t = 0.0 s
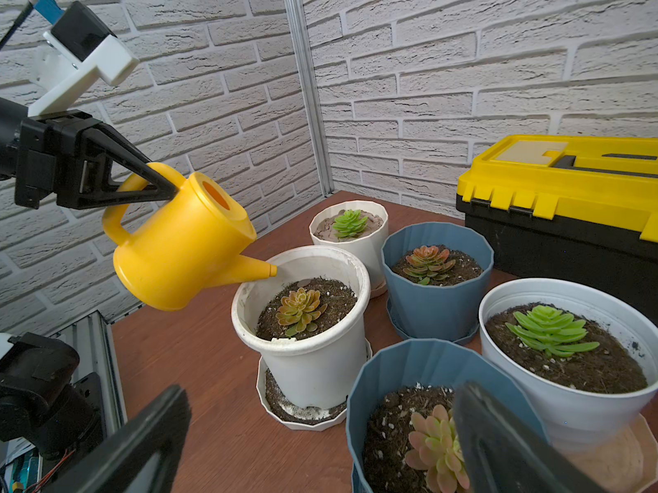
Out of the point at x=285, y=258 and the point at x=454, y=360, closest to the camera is the point at x=454, y=360.
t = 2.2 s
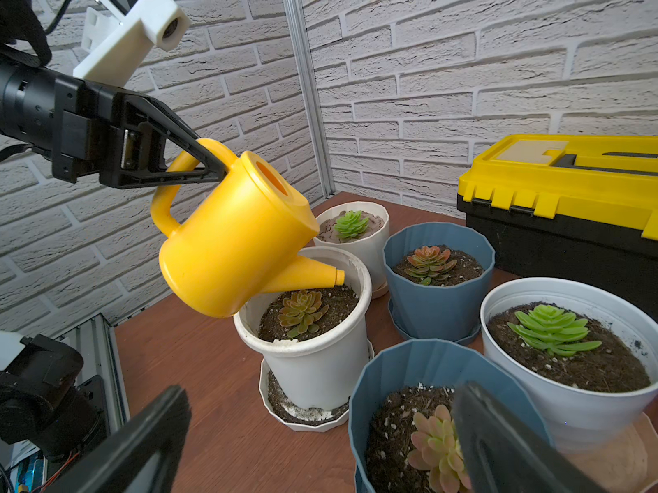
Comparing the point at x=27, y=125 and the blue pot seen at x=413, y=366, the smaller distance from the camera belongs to the point at x=27, y=125.
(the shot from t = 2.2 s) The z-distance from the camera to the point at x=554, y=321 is 26.7 cm.
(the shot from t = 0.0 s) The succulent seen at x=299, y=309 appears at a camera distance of 34.8 cm.
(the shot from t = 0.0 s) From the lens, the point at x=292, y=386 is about 33.1 cm away.
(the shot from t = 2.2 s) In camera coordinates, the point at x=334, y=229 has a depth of 51.9 cm.
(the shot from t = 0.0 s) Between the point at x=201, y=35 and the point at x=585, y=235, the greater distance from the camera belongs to the point at x=201, y=35.
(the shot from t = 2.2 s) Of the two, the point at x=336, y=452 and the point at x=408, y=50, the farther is the point at x=408, y=50.
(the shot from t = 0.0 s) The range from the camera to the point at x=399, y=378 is 28.0 cm.
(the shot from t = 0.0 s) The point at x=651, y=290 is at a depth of 34.5 cm.
